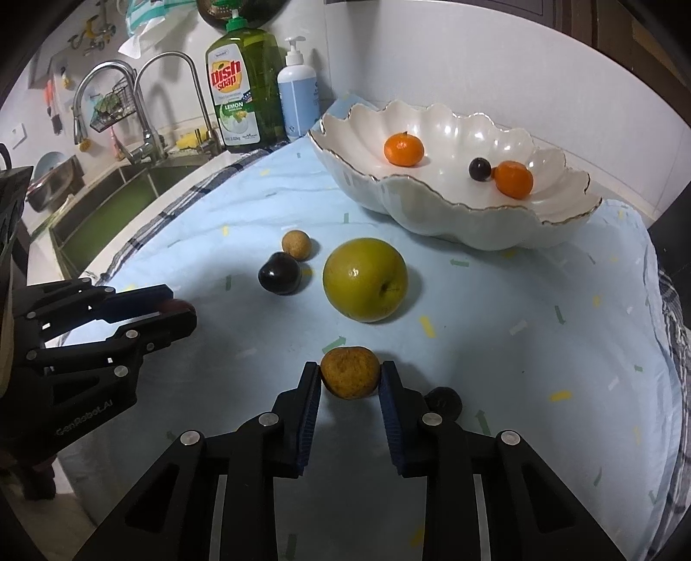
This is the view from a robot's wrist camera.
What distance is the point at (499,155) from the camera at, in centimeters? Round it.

approximately 27cm

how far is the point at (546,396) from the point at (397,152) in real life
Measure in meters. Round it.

approximately 0.27m

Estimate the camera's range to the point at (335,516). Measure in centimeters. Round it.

approximately 9cm

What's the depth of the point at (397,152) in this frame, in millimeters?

approximately 262mm

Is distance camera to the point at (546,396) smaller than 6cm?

no

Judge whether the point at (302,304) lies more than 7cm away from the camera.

yes

